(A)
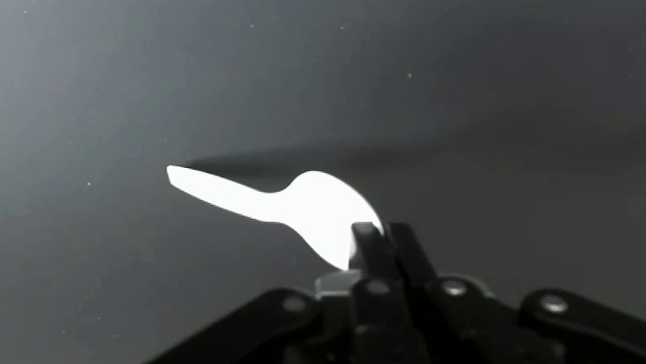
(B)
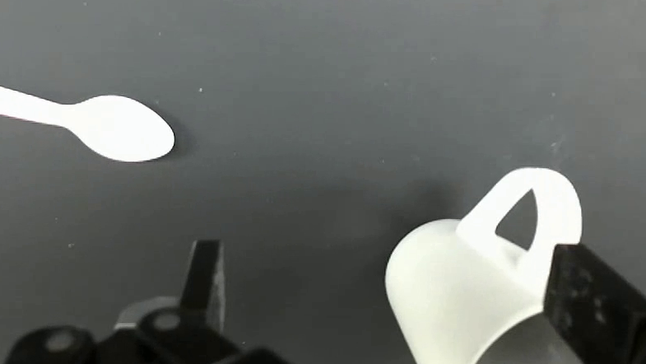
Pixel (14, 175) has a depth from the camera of thirty-one centimetres.
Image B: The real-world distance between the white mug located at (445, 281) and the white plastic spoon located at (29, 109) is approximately twenty-two centimetres.
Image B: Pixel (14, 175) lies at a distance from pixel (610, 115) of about thirty-two centimetres.
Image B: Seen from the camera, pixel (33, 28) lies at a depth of twenty-nine centimetres.
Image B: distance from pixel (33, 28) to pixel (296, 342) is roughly twenty-two centimetres
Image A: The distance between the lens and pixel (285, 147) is twenty-seven centimetres.
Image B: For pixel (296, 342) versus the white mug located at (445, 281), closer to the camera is the white mug located at (445, 281).
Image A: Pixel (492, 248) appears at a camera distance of twenty-eight centimetres.
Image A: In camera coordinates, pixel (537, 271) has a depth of twenty-eight centimetres.
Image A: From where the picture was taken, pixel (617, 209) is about twenty-seven centimetres away.
